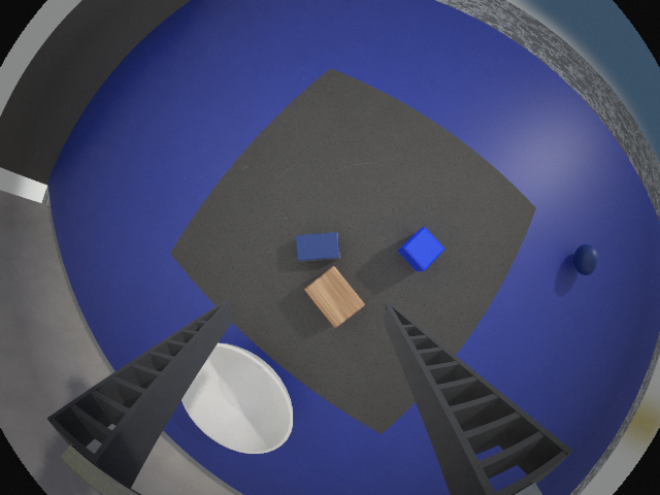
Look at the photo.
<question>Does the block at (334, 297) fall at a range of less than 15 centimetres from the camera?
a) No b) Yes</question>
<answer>a</answer>
